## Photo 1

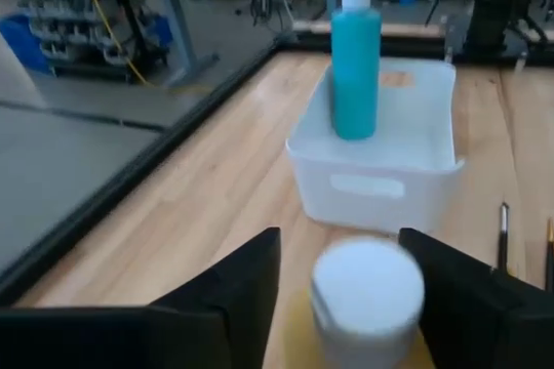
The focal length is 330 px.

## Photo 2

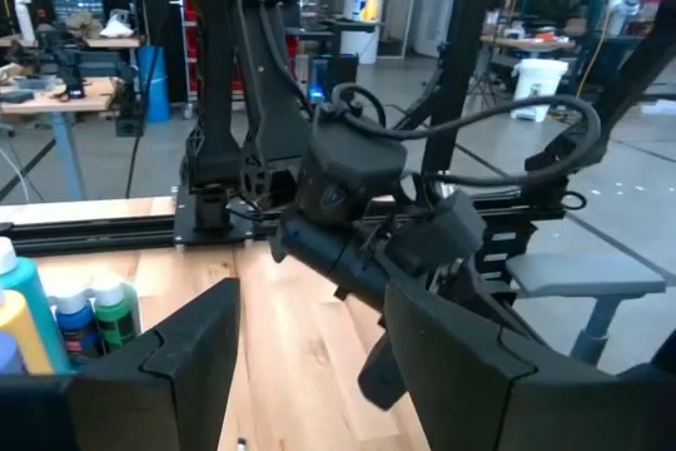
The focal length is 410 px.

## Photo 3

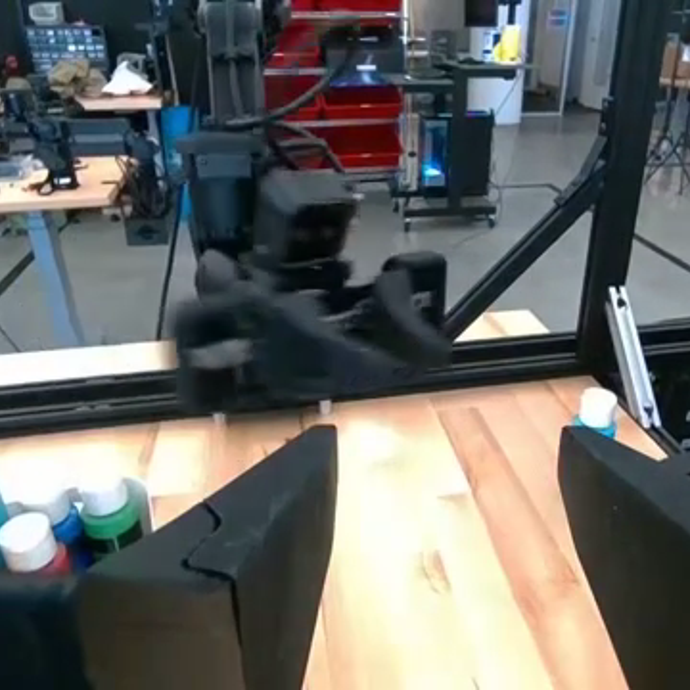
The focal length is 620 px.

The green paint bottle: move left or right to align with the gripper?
Right.
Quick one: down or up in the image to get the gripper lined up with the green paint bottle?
Down.
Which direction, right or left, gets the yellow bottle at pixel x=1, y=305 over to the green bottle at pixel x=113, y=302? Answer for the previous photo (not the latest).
Right.
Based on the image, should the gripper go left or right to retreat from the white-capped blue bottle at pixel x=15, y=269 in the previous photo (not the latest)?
Right.
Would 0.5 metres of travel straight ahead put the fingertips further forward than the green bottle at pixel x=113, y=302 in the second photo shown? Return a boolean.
True
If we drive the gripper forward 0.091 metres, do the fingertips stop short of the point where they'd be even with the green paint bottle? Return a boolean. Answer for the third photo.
True
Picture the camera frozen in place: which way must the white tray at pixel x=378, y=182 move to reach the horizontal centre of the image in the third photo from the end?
Left.
